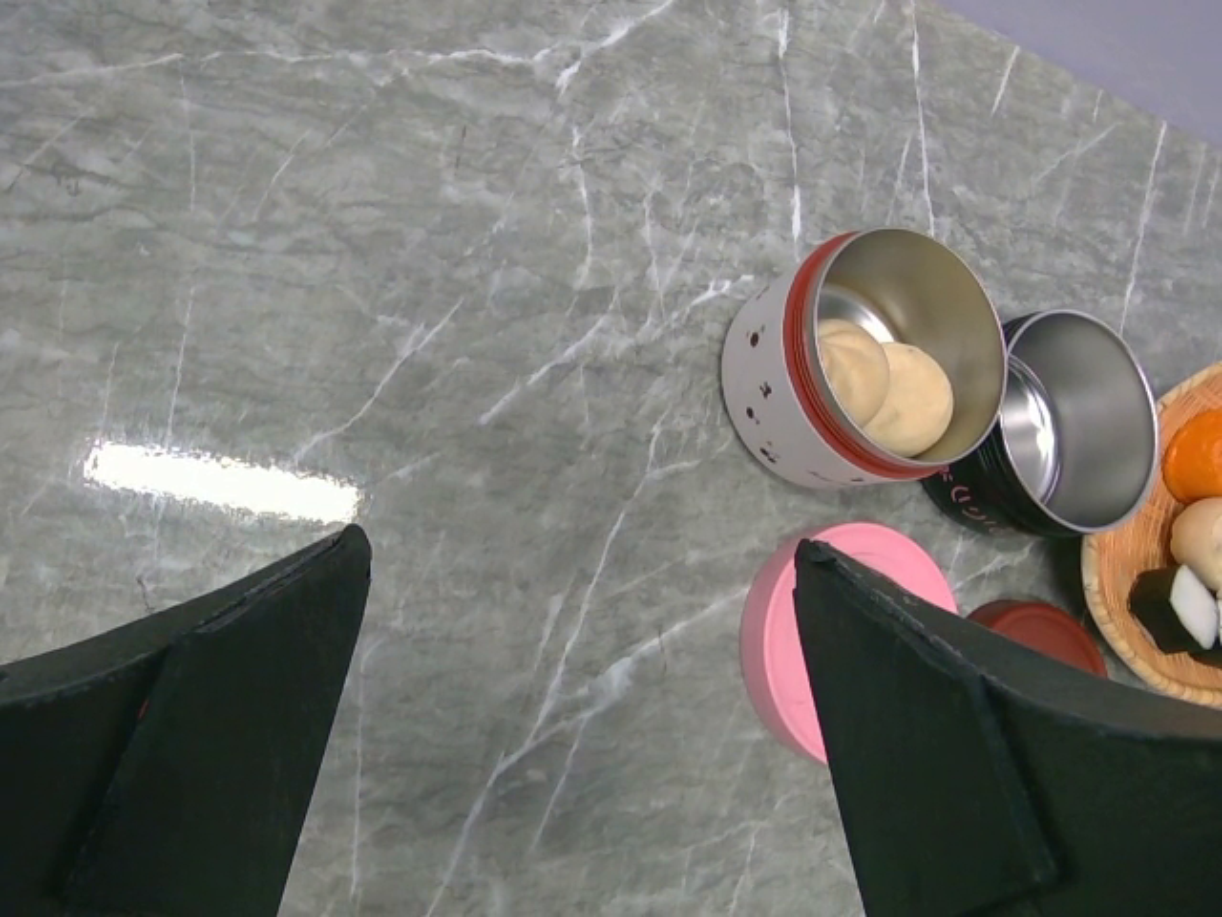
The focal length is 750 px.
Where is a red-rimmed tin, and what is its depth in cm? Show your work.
Pixel: (936, 306)
Endpoints: (736, 428), (988, 302)
Size in the image = √((988 - 736)² + (428 - 302)²) = 282 px
Real size ≈ 13.1 cm
Depth = focal length · real size / size in the image = 750 · 13.1 / 282 = 34.8 cm
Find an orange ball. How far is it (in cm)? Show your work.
Pixel: (1201, 459)
Endpoints: (1191, 417), (1191, 501)
Size in the image = 501 - 417 = 84 px
Real size ≈ 5.4 cm
Depth = focal length · real size / size in the image = 750 · 5.4 / 84 = 48.2 cm
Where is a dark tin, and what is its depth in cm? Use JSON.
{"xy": [1060, 421], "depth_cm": 44.4}
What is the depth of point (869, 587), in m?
0.113
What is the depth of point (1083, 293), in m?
0.494
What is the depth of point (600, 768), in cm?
33.2
